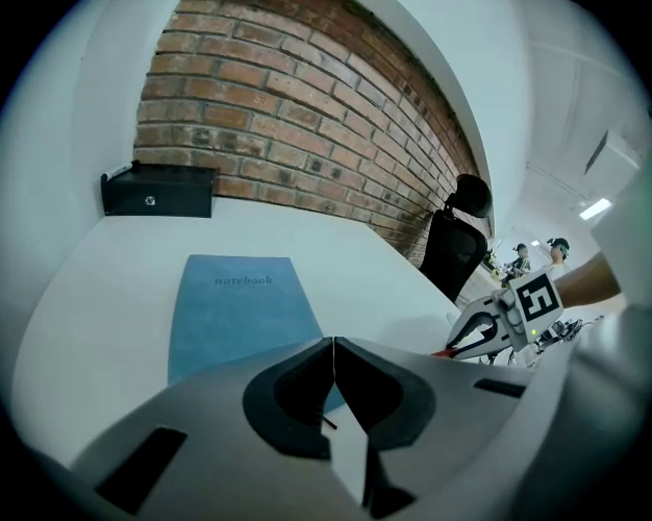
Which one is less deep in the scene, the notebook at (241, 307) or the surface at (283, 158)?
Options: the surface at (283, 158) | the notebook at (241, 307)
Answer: the notebook at (241, 307)
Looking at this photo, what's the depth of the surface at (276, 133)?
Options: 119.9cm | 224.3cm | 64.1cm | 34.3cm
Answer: 34.3cm
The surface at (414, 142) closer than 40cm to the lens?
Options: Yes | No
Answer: No
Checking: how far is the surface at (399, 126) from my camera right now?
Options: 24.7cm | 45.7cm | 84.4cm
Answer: 45.7cm
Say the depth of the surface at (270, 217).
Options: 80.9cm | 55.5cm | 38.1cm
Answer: 38.1cm
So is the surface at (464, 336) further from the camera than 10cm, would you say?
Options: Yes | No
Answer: Yes
